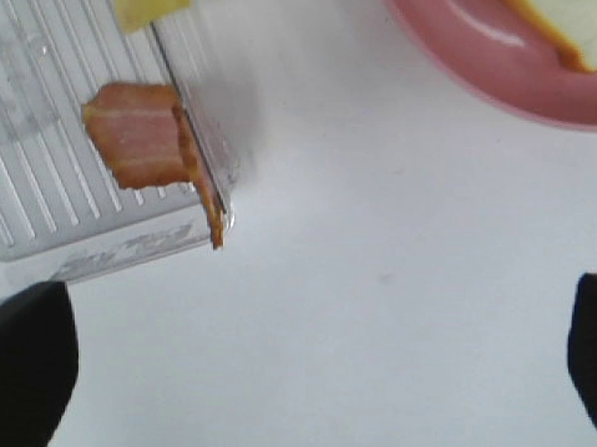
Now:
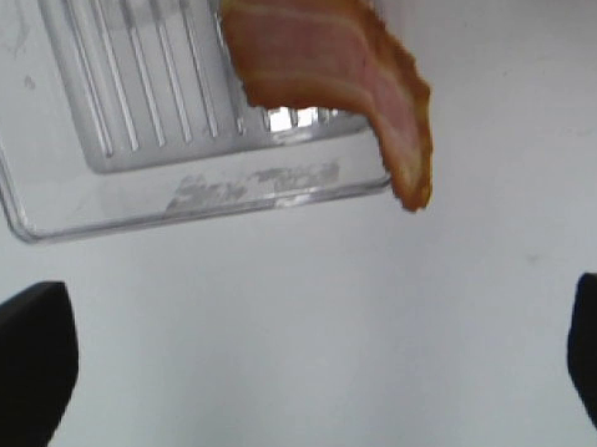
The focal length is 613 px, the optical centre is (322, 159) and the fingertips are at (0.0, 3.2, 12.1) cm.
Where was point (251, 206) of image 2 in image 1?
[115, 266]
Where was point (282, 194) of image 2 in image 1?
[141, 254]
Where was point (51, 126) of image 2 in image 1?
out of view
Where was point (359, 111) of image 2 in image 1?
[191, 179]
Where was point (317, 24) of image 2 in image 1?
[163, 118]
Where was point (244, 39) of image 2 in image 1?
[107, 137]
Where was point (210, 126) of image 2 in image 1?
[92, 210]
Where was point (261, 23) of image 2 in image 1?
[117, 123]
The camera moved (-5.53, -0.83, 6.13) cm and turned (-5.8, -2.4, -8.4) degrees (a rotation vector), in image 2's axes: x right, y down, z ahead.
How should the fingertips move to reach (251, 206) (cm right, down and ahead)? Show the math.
In image 1: (115, 266)
Lens distortion: small
Without the rotation = (115, 266) rotated by (5.8, 2.4, 8.4) degrees = (136, 174)
Parallax in x = 136 - 251 = -115 px
Pixels from centre = 136 - 322 = -186 px
Depth = (focal length * move right - pixels from centre * move ahead) / parallax = (613 * (-5.53) - (-186) * 6.13) / (-115) = (-3389.89 - (-1140.18)) / (-115) = -2249.71 / (-115) = 19.6 cm
Right of the camera = (x - centre x) * depth / focal length = (251 - 322) * 19.6 / 613 = -2.3 cm
Down from the camera = (y - centre y) * depth / focal length = (206 - 159) * 19.6 / 613 = 1.5 cm
Offset = (right, down, depth) - fingertips = (-2.3, 1.5, 19.6) - (0.0, 3.2, 12.1) = (-2.3, -1.7, 7.5) cm
Between the fingers? no
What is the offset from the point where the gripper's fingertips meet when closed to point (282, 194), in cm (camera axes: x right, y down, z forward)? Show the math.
In image 1: (141, 254)
Lens distortion: small
Without the rotation = (141, 254) rotated by (5.8, 2.4, 8.4) degrees = (163, 166)
Parallax in x = 163 - 282 = -119 px
Pixels from centre = 163 - 322 = -159 px
Depth = (focal length * move right - pixels from centre * move ahead) / parallax = (613 * (-5.53) - (-159) * 6.13) / (-119) = (-3389.89 - (-974.67)) / (-119) = -2415.22 / (-119) = 20.3 cm
Right of the camera = (x - centre x) * depth / focal length = (282 - 322) * 20.3 / 613 = -1.3 cm
Down from the camera = (y - centre y) * depth / focal length = (194 - 159) * 20.3 / 613 = 1.2 cm
Offset = (right, down, depth) - fingertips = (-1.3, 1.2, 20.3) - (0.0, 3.2, 12.1) = (-1.3, -2.0, 8.2) cm
Between the fingers? no
